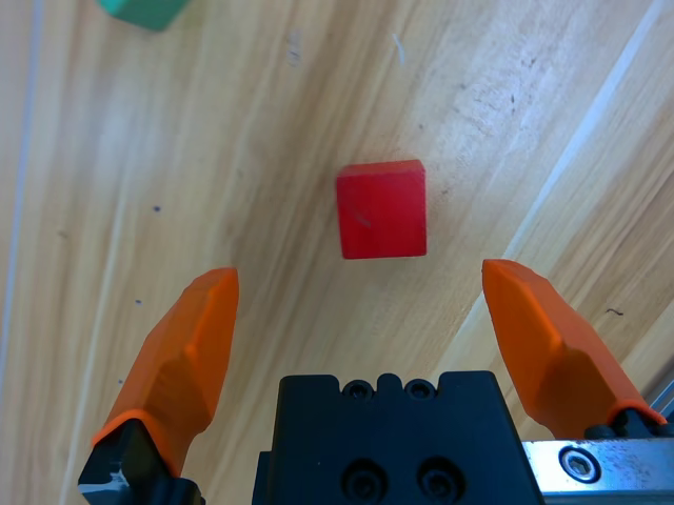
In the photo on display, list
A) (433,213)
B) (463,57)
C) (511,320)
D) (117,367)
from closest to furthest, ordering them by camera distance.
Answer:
1. (511,320)
2. (463,57)
3. (433,213)
4. (117,367)

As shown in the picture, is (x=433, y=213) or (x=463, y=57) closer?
(x=463, y=57)

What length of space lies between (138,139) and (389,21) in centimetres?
15.1

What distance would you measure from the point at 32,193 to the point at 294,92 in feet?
0.592

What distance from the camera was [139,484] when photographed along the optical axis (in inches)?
2.87

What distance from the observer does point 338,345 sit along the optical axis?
0.260 meters

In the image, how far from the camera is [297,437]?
2.75 inches

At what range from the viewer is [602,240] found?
8.51 inches

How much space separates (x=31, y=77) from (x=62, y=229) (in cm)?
9.0

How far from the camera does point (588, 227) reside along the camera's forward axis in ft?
0.706

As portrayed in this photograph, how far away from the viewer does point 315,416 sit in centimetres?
7.3

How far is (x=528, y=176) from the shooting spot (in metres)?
0.211

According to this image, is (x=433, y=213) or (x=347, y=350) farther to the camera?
(x=347, y=350)

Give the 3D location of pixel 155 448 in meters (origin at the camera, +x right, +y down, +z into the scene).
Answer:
(-0.036, 0.038, 0.081)

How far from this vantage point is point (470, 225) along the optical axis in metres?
0.224

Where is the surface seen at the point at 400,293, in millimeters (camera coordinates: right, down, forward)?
(38, 22, 243)

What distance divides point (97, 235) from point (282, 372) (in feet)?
0.484

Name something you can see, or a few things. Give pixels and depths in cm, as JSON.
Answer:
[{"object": "cube", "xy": [381, 210], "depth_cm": 18.6}]
